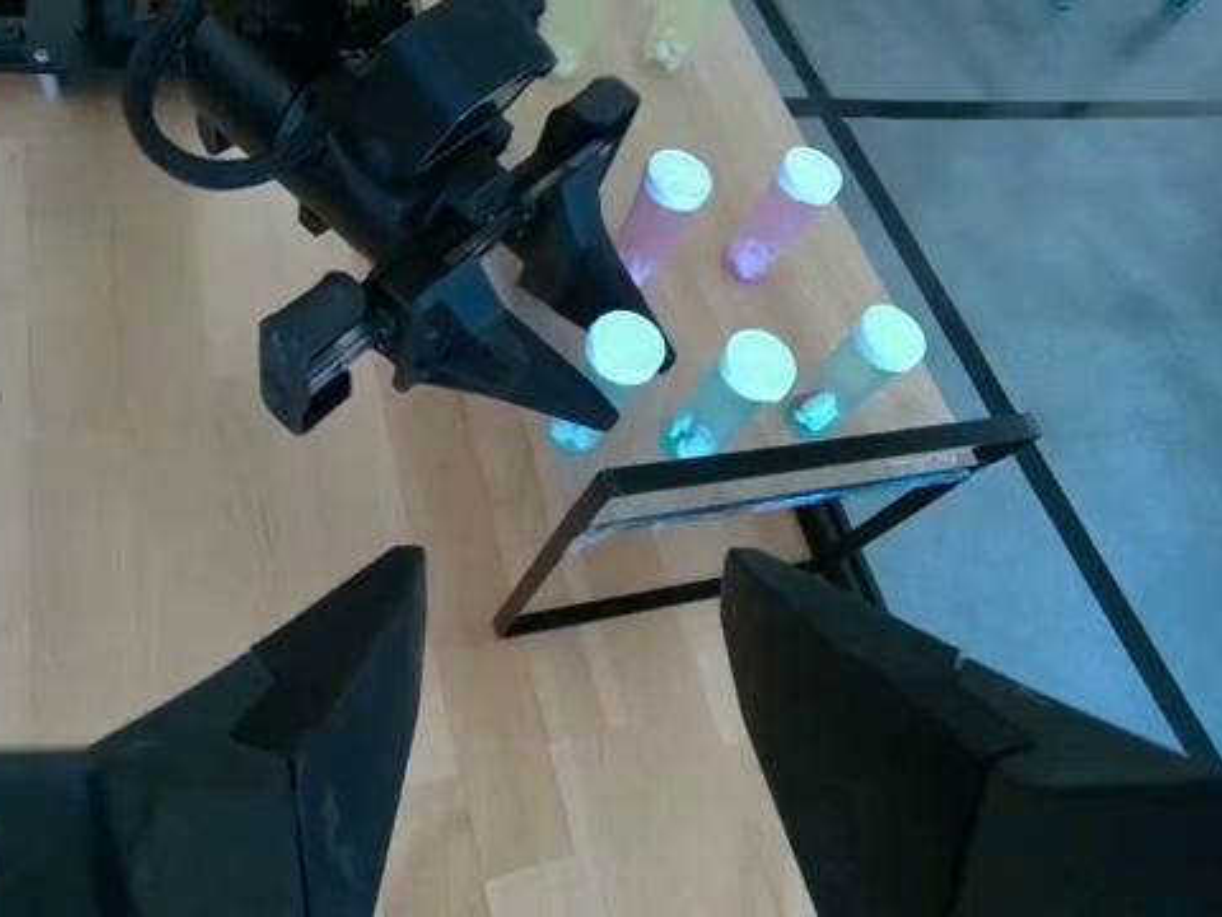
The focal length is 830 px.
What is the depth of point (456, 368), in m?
0.298
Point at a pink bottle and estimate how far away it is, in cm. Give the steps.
Pixel: (803, 192)
Opposite edges: (743, 279), (824, 156)
Size in the image = √((824 − 743)² + (279 − 156)²) = 147 px
Physical size ≈ 6.4 cm
Distance = focal length × physical size / size in the image = 830 × 6.4 / 147 = 36.1 cm
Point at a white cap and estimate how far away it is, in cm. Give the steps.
Pixel: (757, 357)
Opposite edges: (721, 365), (795, 365)
Size in the image = 795 − 721 = 74 px
Physical size ≈ 2.7 cm
Distance = focal length × physical size / size in the image = 830 × 2.7 / 74 = 30.3 cm
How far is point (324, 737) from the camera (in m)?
0.066
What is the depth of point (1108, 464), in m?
1.783
